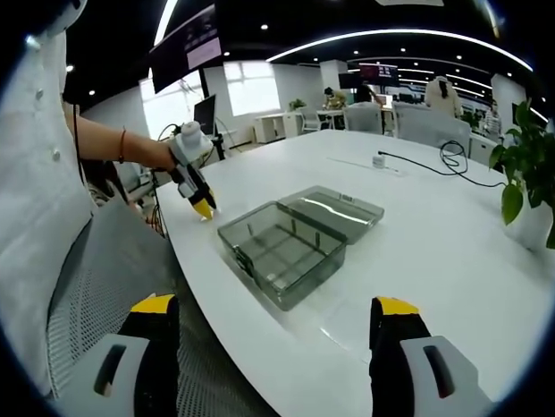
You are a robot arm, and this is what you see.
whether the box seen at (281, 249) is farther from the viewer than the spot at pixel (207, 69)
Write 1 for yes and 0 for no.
0
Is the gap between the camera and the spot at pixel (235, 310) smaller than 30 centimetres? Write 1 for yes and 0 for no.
1
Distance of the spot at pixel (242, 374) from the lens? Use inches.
6 inches or so.
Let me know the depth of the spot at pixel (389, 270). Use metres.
Roughly 0.22 metres.
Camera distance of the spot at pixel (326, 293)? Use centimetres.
I'd estimate 21 centimetres.
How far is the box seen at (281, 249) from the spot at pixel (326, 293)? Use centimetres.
About 11 centimetres, straight-line.
